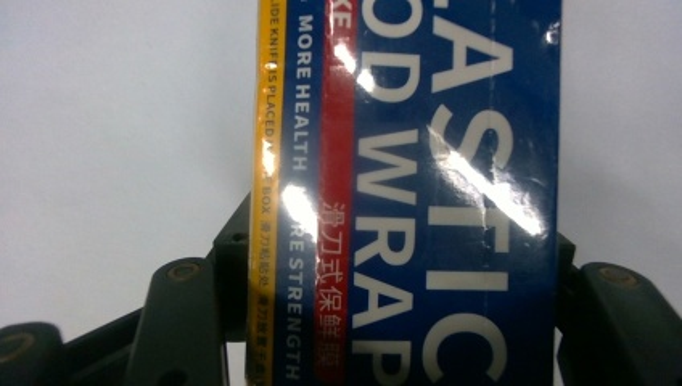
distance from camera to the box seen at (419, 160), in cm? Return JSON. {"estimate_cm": 5.4}
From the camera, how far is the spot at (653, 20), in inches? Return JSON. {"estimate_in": 4.6}
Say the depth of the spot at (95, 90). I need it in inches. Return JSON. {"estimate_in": 4.8}
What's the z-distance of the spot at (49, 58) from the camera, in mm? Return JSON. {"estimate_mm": 123}
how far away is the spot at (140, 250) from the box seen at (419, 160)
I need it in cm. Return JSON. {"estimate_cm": 11.1}
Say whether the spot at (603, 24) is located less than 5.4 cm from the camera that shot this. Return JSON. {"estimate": false}
